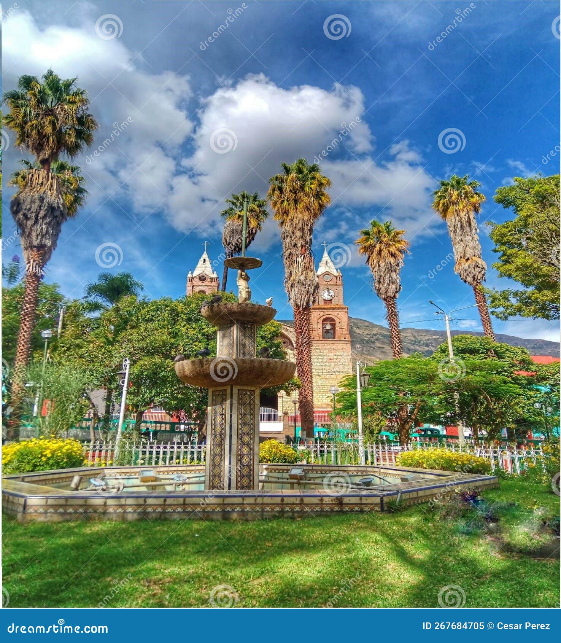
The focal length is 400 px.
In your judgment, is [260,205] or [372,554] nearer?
[372,554]

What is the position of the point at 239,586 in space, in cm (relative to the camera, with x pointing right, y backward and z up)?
(-39, -383, -251)

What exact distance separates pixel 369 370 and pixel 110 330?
13234 mm

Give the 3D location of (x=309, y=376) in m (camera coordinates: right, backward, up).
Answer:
(1.32, -18.75, -2.57)

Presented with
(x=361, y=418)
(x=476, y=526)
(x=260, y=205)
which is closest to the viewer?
(x=476, y=526)

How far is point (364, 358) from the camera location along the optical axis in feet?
214

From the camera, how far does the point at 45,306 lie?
72.0 feet

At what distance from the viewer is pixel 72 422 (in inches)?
552

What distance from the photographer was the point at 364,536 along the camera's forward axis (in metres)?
4.98

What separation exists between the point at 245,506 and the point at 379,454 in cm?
1027

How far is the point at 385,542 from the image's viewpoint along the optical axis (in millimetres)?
4867

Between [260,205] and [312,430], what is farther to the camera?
[260,205]

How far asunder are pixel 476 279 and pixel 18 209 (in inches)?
882

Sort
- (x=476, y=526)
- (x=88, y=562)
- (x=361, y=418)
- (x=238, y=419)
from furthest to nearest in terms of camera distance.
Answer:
(x=361, y=418) → (x=238, y=419) → (x=476, y=526) → (x=88, y=562)

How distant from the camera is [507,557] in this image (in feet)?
15.6

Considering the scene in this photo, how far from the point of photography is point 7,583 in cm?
382

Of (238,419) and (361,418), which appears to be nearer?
(238,419)

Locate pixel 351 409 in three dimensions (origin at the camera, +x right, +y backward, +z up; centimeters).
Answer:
(344, -1953, -426)

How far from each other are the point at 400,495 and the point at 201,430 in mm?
17321

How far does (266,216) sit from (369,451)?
1596cm

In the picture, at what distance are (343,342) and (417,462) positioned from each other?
32.3 m

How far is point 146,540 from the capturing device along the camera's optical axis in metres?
4.67

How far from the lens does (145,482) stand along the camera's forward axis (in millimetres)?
8094
